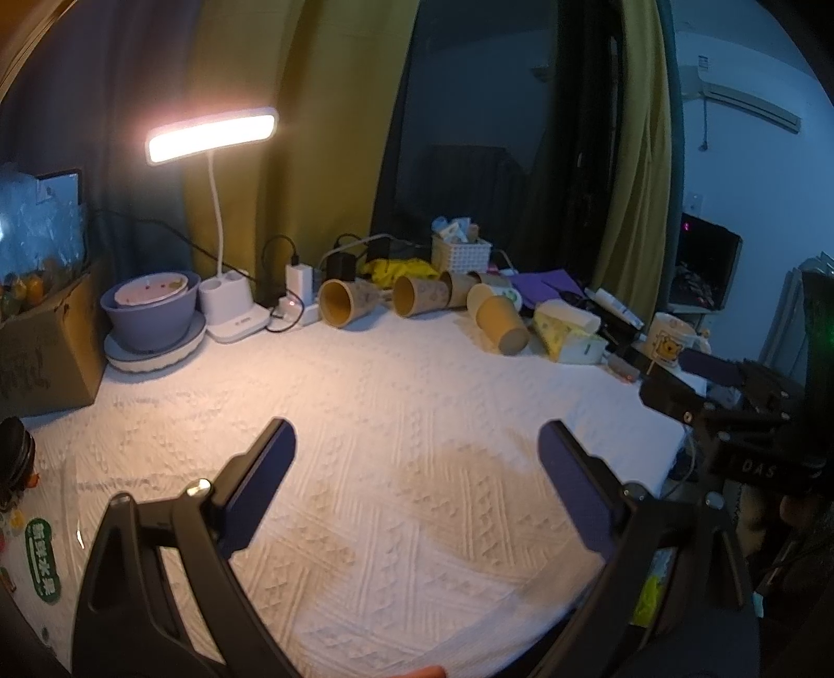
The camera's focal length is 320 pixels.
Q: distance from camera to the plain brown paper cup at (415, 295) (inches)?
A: Around 20.4 inches
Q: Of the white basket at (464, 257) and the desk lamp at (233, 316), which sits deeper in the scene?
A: The white basket
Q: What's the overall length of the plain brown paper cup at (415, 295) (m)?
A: Around 0.099 meters
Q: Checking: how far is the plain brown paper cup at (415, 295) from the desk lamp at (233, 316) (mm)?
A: Around 299 millimeters
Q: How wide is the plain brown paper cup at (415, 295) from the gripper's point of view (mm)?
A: Around 58 millimeters
